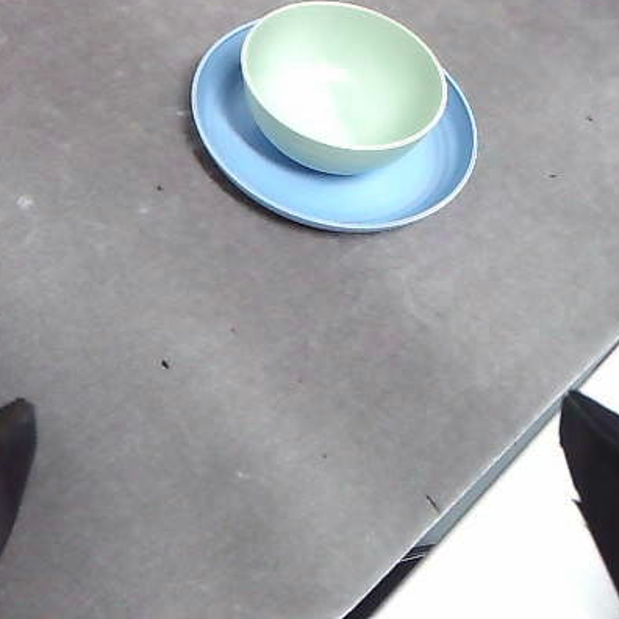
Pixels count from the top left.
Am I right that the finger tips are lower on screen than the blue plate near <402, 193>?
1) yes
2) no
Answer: 1
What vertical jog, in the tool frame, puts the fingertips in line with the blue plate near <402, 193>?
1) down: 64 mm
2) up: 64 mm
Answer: 1
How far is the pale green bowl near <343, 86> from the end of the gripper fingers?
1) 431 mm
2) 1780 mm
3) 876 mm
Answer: 1
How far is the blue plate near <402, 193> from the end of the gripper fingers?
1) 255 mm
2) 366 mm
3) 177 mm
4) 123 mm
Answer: 2
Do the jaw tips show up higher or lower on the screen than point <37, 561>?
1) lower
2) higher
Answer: 2
